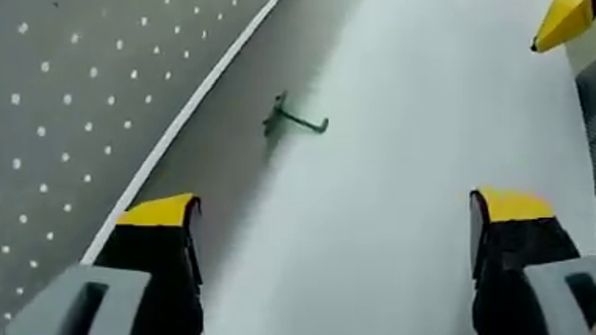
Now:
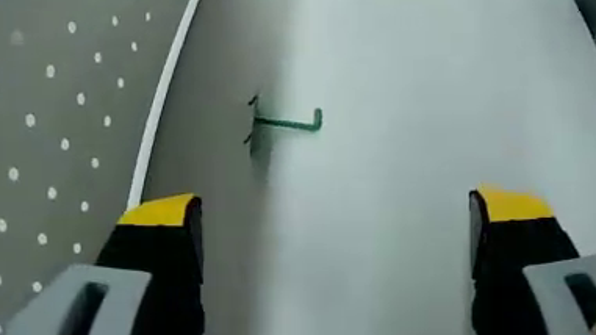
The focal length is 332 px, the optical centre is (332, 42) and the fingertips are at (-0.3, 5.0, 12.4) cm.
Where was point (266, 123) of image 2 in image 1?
[285, 116]
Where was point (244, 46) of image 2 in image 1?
[284, 65]
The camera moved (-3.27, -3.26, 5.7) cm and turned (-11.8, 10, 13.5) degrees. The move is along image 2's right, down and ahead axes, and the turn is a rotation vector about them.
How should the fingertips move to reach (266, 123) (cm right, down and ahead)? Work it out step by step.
In image 1: (285, 116)
Lens distortion: small
Corrected for the turn = (285, 116) rotated by (11.8, -10, -13.5) degrees = (237, 64)
Parallax in y = 64 - 123 = -59 px
Pixels from centre = 64 - 42 = 22 px
Depth = (focal length · move down - pixels from centre · move ahead) / parallax = (332 · (-3.26) - 22 · 5.7) / (-59) = (-1082.32 - 125.4) / (-59) = -1207.72 / (-59) = 20.5 cm
Right of the camera ≈ -4.2 cm
Down from the camera ≈ 5.2 cm
From the fingertips = (right, down, depth) - fingertips = (-4.2, 5.2, 20.5) - (-0.3, 5.0, 12.4) = (-3.9, 0.2, 8.1) cm
Is that point where the fingertips would close? no
